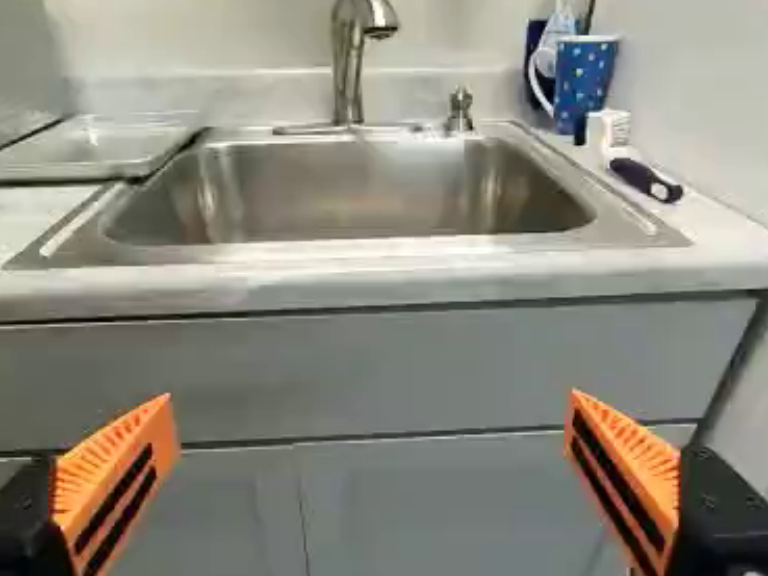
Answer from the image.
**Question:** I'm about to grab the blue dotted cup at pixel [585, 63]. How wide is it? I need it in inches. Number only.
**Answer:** 2.9

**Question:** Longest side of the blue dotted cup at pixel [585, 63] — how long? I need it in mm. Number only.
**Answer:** 143

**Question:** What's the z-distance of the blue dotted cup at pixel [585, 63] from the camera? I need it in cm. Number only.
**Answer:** 71.1

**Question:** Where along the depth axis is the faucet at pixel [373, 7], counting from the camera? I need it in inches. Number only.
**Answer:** 22.6

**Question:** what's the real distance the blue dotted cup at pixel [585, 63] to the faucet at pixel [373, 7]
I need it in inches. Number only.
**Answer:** 13.3

